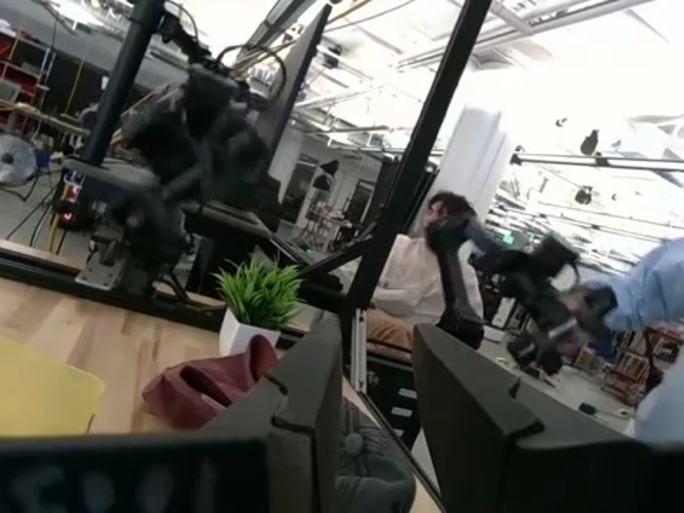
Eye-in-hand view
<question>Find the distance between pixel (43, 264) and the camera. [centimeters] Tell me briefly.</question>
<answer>Pixel (43, 264) is at a depth of 53cm.</answer>
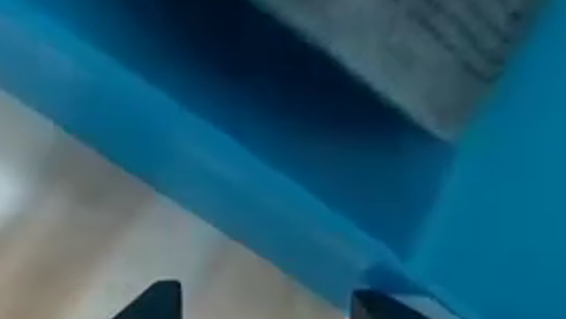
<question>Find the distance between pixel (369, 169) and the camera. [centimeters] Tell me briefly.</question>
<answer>Pixel (369, 169) is at a depth of 16cm.</answer>
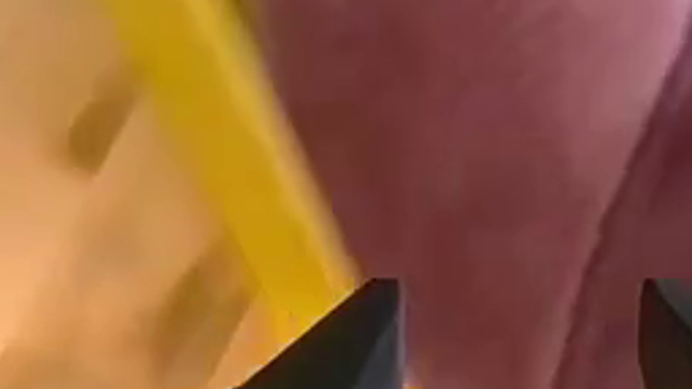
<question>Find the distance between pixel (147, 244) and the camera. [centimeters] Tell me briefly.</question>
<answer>Pixel (147, 244) is at a depth of 19cm.</answer>
